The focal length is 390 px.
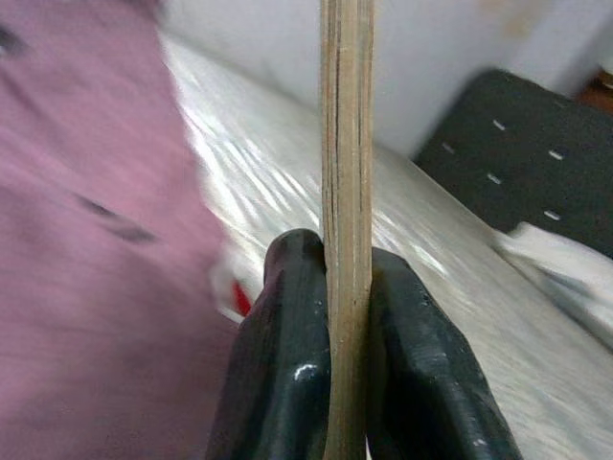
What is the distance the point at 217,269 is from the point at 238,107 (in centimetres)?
59.1

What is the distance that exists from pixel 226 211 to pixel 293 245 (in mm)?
341

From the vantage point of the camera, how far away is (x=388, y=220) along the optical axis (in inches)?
28.42

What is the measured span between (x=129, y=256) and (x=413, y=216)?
2.354 feet

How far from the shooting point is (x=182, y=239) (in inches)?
10.76

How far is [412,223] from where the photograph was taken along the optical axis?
2.599ft

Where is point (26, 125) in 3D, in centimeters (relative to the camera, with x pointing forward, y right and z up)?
(28.9, -21.0, 7.9)

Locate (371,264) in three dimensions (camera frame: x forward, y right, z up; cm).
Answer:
(7.5, 1.2, -0.7)

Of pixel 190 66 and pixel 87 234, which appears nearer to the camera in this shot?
pixel 87 234

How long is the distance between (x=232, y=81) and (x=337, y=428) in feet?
3.218

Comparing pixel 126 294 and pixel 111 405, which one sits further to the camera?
pixel 126 294

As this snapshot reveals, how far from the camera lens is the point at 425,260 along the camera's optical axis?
2.151 feet

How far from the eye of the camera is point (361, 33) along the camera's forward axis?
79mm

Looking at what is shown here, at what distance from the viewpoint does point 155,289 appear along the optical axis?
0.210 m

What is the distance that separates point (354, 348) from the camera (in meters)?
0.072

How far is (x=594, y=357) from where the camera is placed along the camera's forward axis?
0.743 meters

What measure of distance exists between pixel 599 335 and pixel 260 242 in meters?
0.973

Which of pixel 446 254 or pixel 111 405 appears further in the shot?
pixel 446 254

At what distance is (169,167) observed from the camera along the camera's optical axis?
352 mm

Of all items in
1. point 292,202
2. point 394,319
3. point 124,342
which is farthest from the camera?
point 292,202

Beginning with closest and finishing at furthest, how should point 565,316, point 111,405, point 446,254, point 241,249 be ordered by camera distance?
point 111,405 → point 241,249 → point 446,254 → point 565,316

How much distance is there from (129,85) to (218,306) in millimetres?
370

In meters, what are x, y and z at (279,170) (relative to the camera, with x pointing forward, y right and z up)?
(0.630, -0.046, 0.097)
